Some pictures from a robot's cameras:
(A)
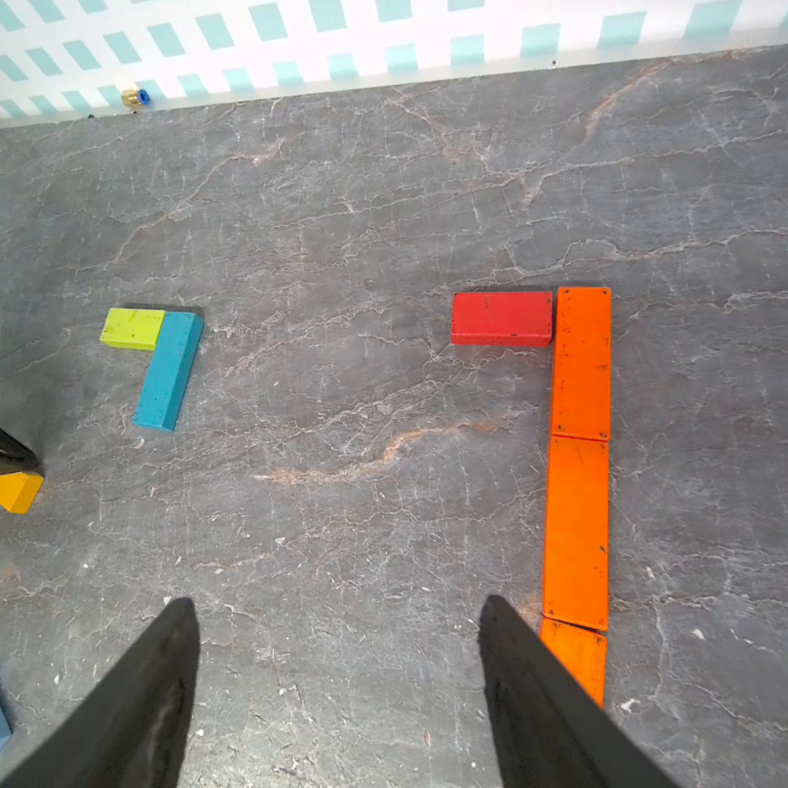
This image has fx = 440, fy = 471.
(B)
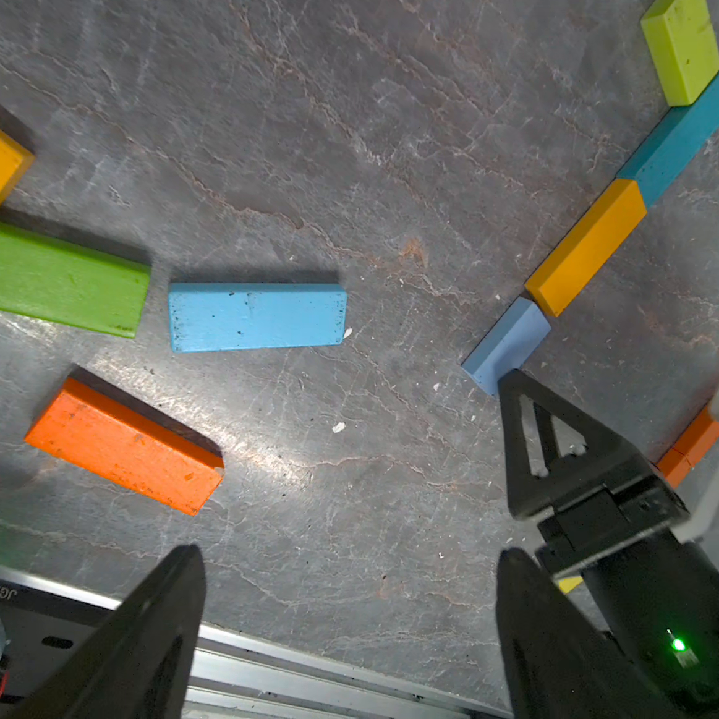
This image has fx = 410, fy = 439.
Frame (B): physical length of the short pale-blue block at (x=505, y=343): 62 millimeters
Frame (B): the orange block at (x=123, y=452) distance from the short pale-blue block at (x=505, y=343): 230 millimeters
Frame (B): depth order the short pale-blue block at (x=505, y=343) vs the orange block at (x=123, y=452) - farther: the short pale-blue block
